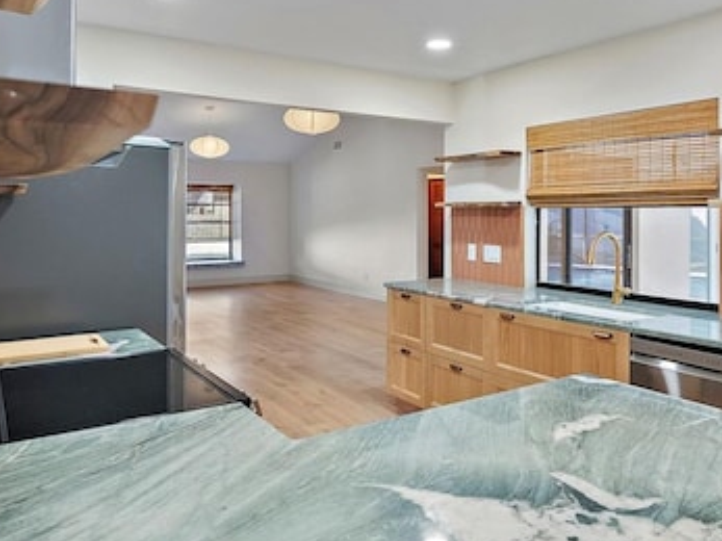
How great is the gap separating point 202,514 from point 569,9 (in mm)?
2940

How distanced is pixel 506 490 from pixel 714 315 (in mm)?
2618

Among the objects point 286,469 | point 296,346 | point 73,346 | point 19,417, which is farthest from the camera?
point 296,346

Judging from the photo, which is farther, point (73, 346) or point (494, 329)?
point (494, 329)

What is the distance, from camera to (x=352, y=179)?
32.7 feet

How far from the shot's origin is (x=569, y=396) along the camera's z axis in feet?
5.34

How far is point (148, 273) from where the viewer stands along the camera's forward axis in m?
3.13

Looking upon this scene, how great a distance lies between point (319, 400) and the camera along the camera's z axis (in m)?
4.70

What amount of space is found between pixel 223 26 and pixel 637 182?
254cm

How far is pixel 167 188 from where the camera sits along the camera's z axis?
10.5 feet

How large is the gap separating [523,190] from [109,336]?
280 centimetres

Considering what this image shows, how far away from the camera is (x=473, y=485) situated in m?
1.13

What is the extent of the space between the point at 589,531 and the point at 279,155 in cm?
1100

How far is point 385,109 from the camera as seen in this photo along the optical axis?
4.51 m

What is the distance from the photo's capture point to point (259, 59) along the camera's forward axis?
3939 mm

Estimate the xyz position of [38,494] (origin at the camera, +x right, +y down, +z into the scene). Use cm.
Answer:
(-55, 38, 114)

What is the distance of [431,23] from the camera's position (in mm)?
3264

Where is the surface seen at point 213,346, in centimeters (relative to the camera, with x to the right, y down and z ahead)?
(-150, 76, 652)

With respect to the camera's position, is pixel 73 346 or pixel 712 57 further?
pixel 712 57

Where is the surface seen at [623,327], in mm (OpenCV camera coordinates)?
(1262, 268, 2895)

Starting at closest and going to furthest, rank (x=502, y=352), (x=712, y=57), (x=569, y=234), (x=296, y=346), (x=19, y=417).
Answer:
(x=19, y=417) → (x=712, y=57) → (x=502, y=352) → (x=569, y=234) → (x=296, y=346)

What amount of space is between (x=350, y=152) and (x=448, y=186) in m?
5.33

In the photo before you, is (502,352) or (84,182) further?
(502,352)
